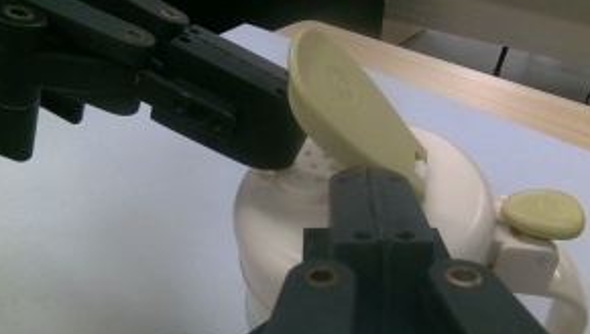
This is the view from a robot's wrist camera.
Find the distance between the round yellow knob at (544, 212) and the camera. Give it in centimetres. Somewhere near 11.7 centimetres.
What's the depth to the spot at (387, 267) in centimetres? Roughly 7.0 centimetres from the viewpoint.
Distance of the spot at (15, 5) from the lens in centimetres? 9.4 centimetres.
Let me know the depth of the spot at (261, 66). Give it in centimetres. About 11.9 centimetres.
